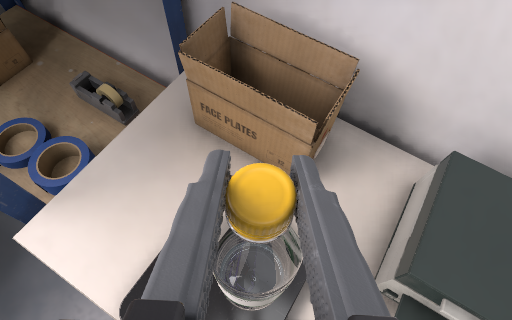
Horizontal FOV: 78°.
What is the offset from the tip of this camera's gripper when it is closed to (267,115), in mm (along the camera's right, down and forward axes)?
(11, -56, 206)

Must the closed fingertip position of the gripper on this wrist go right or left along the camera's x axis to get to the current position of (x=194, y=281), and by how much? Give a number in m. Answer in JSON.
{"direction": "left", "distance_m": 0.018}

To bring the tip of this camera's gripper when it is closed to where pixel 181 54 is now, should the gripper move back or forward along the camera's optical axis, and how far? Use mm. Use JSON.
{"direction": "forward", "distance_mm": 201}

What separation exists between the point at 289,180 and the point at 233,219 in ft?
0.096

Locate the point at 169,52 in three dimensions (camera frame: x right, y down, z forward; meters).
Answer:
(-0.186, -0.231, 0.683)

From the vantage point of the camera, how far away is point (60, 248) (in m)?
0.406

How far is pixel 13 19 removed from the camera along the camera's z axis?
2.847 feet

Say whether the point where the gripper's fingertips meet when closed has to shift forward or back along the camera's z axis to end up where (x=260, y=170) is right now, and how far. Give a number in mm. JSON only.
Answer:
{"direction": "back", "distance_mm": 28}

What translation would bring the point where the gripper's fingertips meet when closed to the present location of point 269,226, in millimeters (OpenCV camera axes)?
(3, 23, -40)

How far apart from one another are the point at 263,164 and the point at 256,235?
0.031m

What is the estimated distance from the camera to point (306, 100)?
0.473m

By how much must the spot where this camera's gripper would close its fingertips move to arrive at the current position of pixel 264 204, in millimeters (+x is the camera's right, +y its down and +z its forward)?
(1, 15, -36)

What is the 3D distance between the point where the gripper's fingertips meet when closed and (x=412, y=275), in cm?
22.9

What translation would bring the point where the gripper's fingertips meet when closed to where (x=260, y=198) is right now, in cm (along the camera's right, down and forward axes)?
(0.0, 1.3, -3.5)

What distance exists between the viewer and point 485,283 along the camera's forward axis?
0.304 metres

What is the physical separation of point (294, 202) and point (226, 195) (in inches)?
1.14

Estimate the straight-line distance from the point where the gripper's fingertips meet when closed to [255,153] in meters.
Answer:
0.300

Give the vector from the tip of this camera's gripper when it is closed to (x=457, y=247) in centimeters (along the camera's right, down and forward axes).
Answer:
(20.1, 8.4, 15.2)

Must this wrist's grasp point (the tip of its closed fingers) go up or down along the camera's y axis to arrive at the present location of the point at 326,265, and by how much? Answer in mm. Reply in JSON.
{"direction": "down", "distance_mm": 27}

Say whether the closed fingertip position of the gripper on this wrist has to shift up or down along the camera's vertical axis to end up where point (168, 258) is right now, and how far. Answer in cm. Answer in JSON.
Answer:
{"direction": "down", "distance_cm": 2.4}
